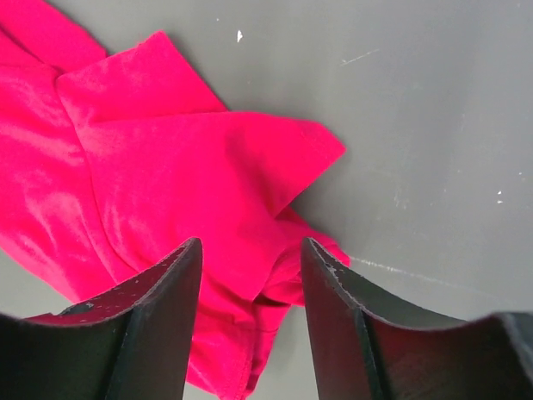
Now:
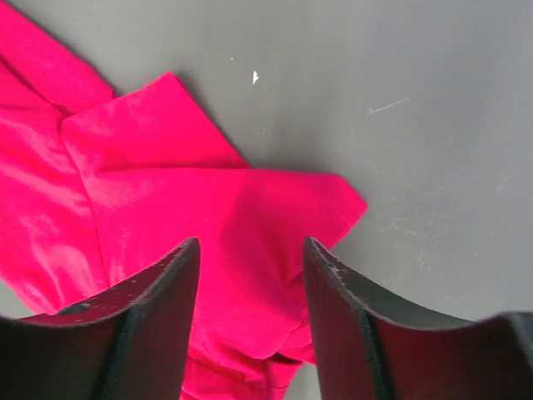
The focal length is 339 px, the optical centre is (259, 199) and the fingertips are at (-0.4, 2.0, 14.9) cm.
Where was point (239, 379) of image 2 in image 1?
[229, 320]
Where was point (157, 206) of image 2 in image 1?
[149, 151]
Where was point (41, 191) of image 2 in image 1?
[35, 147]
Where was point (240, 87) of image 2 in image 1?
[225, 45]
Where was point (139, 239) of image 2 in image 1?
[133, 181]
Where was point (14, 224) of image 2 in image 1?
[7, 180]
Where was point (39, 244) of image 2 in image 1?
[32, 196]
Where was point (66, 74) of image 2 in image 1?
[61, 36]
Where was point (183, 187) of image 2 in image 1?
[174, 132]
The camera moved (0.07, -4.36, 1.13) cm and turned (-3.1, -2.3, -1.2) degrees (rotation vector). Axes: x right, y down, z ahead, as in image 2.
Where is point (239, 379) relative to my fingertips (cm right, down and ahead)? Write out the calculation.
In image 1: (229, 320)
Lens distortion: small
With the camera's turn undone = (229, 320) rotated by (3.1, 2.3, 1.2) degrees = (241, 299)
Parallax in y = 299 - 379 = -80 px
Pixels from centre = 299 - 199 = 100 px
Depth = (focal length * move down - pixels from centre * move ahead) / parallax = (339 * (-4.36) - 100 * 1.13) / (-80) = (-1478.04 - 113) / (-80) = -1591.04 / (-80) = 19.9 cm
Right of the camera ~ -1.1 cm
Down from the camera ~ 10.7 cm
From the fingertips = (right, down, depth) - fingertips = (-1.1, 10.7, 19.9) - (-0.4, 2.0, 14.9) = (-0.7, 8.7, 5.0) cm
Between the fingers? no
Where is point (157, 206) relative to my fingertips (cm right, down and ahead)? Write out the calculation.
In image 1: (149, 151)
Lens distortion: small
With the camera's turn undone = (149, 151) rotated by (3.1, 2.3, 1.2) degrees = (164, 131)
Parallax in y = 131 - 206 = -75 px
Pixels from centre = 131 - 199 = -68 px
Depth = (focal length * move down - pixels from centre * move ahead) / parallax = (339 * (-4.36) - (-68) * 1.13) / (-75) = (-1478.04 - (-76.84)) / (-75) = -1401.2 / (-75) = 18.7 cm
Right of the camera = (x - centre x) * depth / focal length = (157 - 259) * 18.7 / 339 = -5.6 cm
Down from the camera = (y - centre y) * depth / focal length = (206 - 199) * 18.7 / 339 = 0.4 cm
From the fingertips = (right, down, depth) - fingertips = (-5.6, 0.4, 18.7) - (-0.4, 2.0, 14.9) = (-5.2, -1.6, 3.8) cm
Between the fingers? no
